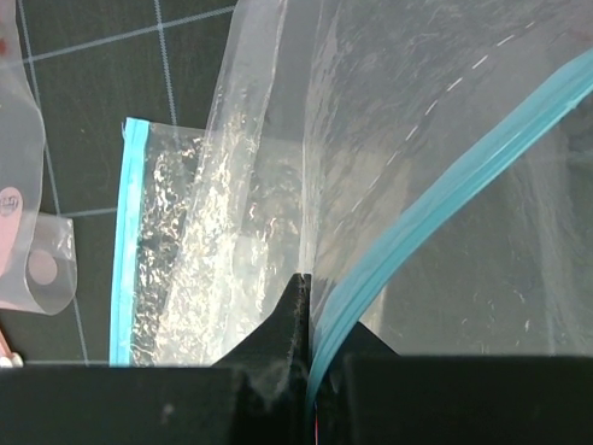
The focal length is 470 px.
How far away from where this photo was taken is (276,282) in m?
0.293

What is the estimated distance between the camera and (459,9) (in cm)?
23.7

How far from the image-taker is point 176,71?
297mm

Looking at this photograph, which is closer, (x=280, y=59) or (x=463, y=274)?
(x=463, y=274)

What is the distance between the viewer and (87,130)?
32.4 centimetres

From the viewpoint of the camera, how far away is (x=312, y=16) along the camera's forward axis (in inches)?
10.53

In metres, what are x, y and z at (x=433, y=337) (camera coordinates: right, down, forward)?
(0.078, 0.066, 0.266)

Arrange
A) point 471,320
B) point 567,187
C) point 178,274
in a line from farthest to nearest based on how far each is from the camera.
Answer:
point 178,274 > point 471,320 > point 567,187

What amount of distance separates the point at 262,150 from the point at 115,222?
0.118 m

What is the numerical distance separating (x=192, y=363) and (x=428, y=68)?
23.4 cm

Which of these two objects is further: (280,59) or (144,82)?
(144,82)

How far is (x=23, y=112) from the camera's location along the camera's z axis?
13.25 inches

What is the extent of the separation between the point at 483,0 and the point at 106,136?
9.53 inches

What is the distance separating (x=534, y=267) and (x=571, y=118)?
0.257 ft

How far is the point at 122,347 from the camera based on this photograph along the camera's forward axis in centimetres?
33.6

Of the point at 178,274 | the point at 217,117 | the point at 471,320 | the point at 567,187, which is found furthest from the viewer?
the point at 178,274

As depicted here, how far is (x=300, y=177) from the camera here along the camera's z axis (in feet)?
0.921

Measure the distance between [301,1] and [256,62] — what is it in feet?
0.139

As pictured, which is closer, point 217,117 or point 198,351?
point 217,117

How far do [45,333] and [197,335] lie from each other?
13.1 centimetres

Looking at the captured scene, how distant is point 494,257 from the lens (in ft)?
0.819

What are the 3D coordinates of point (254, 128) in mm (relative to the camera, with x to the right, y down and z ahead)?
(-25, -56, 286)

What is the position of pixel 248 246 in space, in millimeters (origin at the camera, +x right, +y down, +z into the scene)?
(-29, 15, 296)
